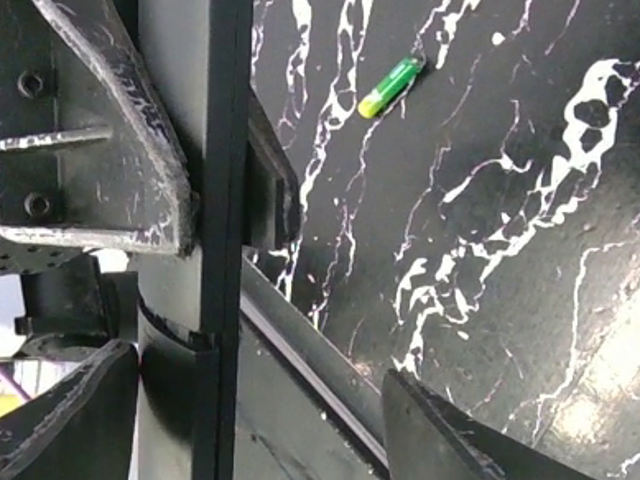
- between point (292, 457) and point (459, 462) which is further from camera
Answer in JSON.
- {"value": "point (292, 457)"}
- between point (395, 392) and point (394, 7) which is further from camera
Answer in JSON.
- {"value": "point (394, 7)"}
- between point (596, 147) and point (96, 35) which is further from camera
Answer in JSON.
- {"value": "point (596, 147)"}
